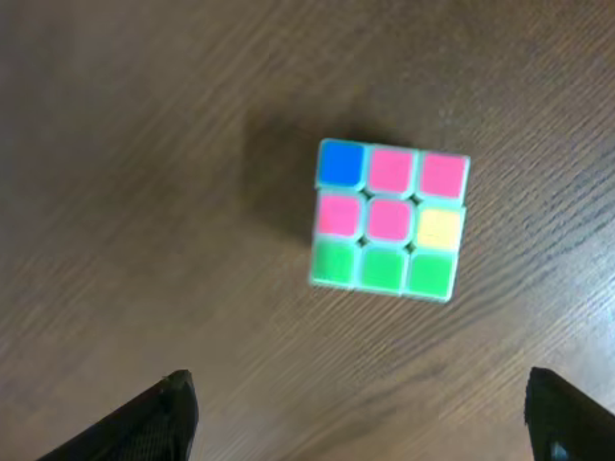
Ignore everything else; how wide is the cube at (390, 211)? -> I'd put it at 55mm.
